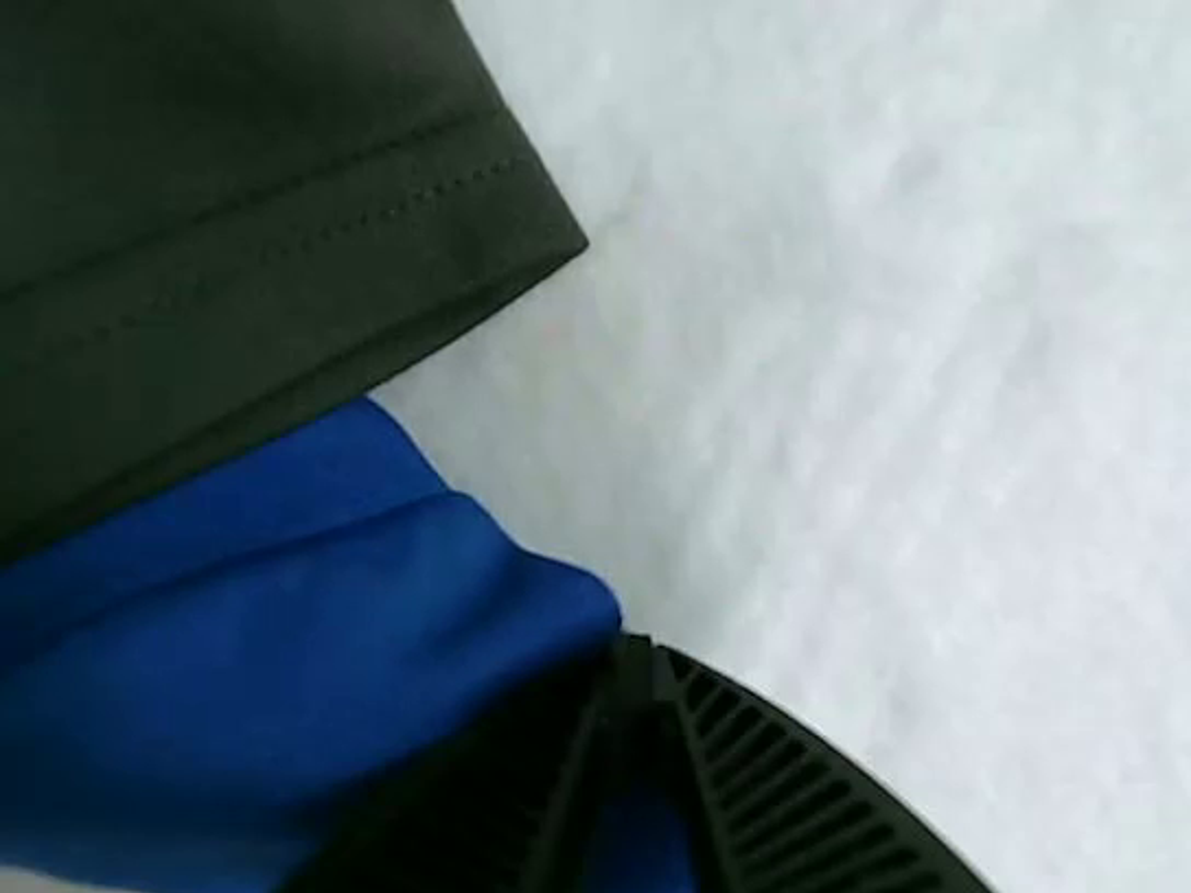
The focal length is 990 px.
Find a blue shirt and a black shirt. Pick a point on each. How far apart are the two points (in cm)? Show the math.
Blue shirt: at (244, 681), depth ≈ 10.0 cm
Black shirt: at (222, 198), depth ≈ 9.7 cm
Offset in the image plane ≈ 4.7 cm
Depth offset = 10.0 − 9.7 = 0.3 cm
Total distance = √(offset in the image plane² + depth offset²) = √(4.7² + 0.3²) = 4.7 cm
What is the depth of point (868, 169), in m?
0.119
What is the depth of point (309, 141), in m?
0.100
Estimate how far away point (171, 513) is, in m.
0.101
